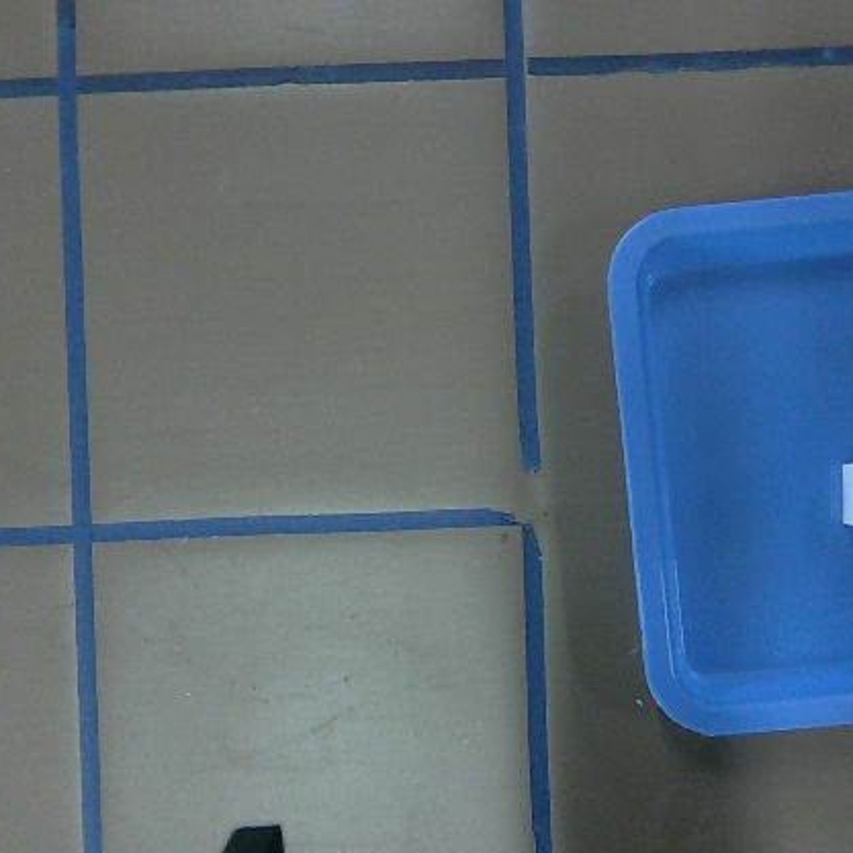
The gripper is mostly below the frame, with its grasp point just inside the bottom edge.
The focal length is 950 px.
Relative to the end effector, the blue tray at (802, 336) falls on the right.
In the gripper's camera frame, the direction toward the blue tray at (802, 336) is up.
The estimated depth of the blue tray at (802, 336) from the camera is 0.507 metres.
